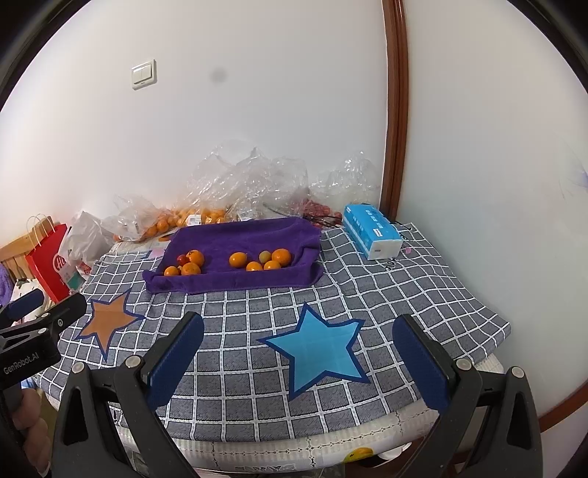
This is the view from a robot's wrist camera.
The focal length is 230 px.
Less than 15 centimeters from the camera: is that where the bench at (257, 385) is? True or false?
False

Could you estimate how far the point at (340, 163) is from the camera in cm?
70.6

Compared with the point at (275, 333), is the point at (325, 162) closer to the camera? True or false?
False

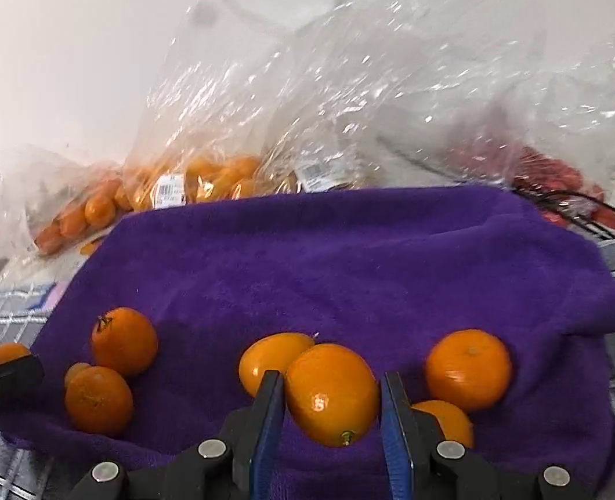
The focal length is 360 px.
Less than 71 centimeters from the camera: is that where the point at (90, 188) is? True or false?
True

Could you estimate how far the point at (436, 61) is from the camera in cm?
21.8

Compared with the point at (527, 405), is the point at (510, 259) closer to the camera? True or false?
False

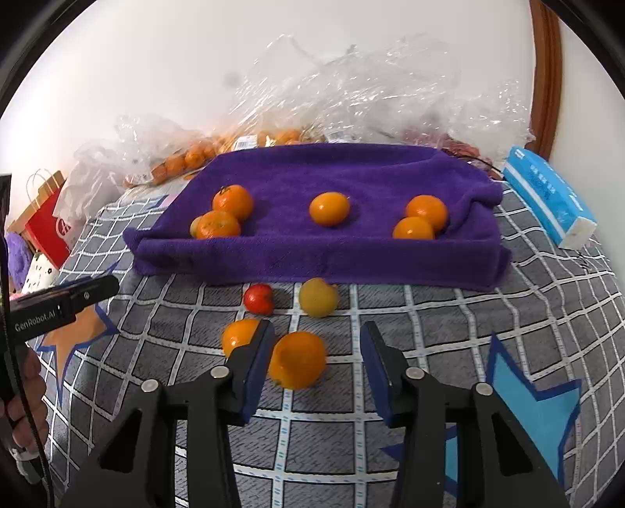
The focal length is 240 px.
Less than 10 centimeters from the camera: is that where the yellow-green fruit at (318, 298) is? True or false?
False

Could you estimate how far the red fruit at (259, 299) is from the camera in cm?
16.3

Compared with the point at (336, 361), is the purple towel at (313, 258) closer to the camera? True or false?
False

